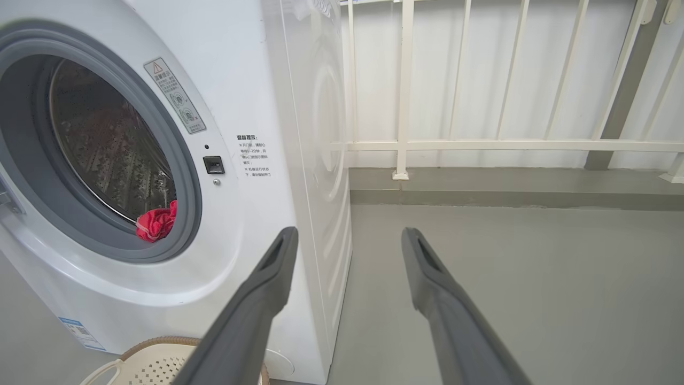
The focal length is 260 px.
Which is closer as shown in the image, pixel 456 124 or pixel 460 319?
pixel 460 319

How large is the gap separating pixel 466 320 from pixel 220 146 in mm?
313

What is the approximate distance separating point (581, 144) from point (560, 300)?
0.81 meters

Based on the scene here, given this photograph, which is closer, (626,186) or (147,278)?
(147,278)

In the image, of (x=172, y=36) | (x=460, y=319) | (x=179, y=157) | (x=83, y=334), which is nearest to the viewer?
(x=460, y=319)

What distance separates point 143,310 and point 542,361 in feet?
2.68

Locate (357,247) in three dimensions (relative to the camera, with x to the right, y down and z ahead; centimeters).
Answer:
(6.1, 11.8, 94.5)

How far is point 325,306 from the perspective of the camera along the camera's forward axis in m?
0.49

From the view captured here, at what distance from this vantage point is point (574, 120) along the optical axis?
1.13 meters

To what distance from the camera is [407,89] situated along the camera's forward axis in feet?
3.62

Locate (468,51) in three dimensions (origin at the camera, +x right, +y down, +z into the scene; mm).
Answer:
(552, -709, 1107)

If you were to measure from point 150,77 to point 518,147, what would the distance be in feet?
4.35

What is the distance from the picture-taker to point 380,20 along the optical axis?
1.11 metres

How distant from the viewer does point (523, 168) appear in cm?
130.4

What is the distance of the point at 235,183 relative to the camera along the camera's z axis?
326mm

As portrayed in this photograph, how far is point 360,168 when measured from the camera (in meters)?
1.43

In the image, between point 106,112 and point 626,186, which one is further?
point 626,186

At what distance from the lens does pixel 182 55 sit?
24.4 centimetres

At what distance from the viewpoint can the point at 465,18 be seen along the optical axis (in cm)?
101.5

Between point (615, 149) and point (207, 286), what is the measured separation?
1592mm

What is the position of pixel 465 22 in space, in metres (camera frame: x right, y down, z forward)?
(0.503, -0.773, 1.022)

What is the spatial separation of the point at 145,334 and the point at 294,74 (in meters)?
0.57

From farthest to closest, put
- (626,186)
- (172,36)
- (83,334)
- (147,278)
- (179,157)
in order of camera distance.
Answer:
1. (626,186)
2. (83,334)
3. (147,278)
4. (179,157)
5. (172,36)
